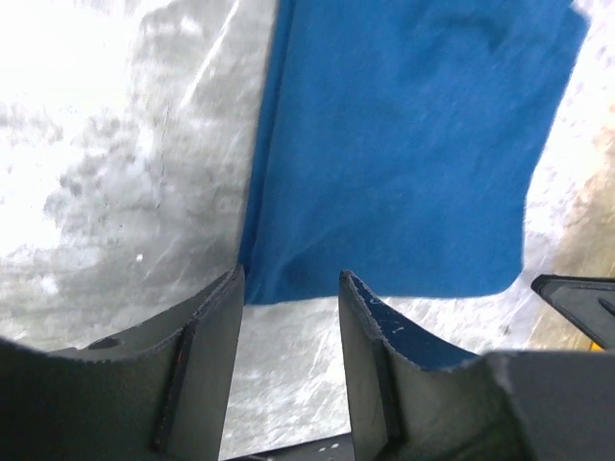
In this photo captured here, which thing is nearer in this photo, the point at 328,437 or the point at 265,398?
the point at 265,398

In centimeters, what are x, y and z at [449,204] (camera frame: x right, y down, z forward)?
(9.8, -2.0, 25.6)

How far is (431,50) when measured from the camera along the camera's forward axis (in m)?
0.21

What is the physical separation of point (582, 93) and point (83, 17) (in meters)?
0.36

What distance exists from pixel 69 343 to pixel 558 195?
0.38m

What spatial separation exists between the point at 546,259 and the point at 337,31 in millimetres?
296

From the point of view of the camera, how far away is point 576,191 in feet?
1.14

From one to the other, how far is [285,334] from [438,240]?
12.3 cm

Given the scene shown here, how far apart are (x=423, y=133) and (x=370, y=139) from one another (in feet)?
0.13

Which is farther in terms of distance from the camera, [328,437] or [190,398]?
[328,437]

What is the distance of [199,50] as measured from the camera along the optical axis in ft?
0.51

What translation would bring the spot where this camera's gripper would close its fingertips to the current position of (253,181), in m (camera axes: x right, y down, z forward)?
(-0.020, -0.042, 0.032)

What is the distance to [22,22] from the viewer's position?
126mm

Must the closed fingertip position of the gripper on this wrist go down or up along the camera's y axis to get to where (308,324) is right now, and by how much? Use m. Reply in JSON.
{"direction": "down", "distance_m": 0.036}

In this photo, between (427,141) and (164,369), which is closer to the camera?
(164,369)

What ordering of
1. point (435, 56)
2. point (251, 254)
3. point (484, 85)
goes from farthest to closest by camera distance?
point (484, 85)
point (435, 56)
point (251, 254)

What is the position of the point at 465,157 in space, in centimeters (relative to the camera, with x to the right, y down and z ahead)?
(10.8, -5.1, 25.3)

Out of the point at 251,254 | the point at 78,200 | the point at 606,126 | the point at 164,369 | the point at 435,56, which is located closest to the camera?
the point at 164,369

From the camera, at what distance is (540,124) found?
0.929ft

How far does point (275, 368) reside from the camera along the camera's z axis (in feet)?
0.71

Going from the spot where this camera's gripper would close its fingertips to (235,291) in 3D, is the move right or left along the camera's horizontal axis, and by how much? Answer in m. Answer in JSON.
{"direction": "left", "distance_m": 0.018}

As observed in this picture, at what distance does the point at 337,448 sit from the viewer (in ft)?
0.85

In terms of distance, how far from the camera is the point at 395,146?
217 mm

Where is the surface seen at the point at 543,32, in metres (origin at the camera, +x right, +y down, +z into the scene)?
(0.162, -0.137, 0.254)

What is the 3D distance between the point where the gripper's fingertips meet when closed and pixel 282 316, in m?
0.07

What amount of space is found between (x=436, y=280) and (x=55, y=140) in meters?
0.24

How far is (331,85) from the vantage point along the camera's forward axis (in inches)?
7.40
